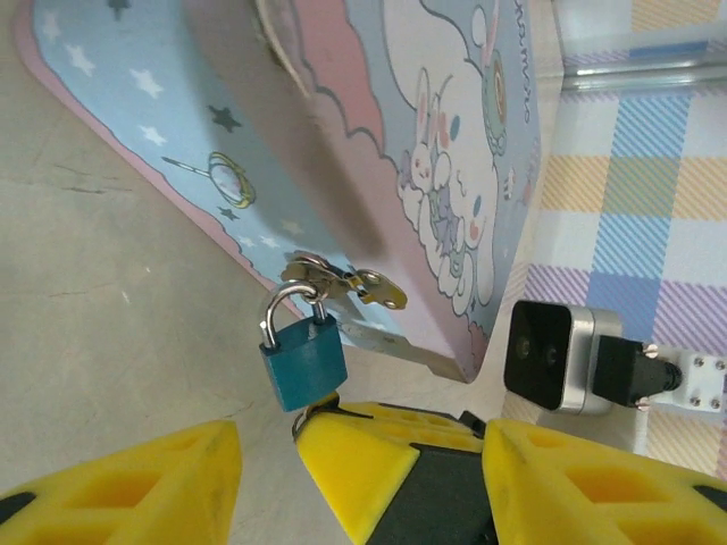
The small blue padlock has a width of 2.4cm.
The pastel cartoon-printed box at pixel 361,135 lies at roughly 9.2cm from the camera.
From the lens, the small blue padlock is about 13.5cm away.
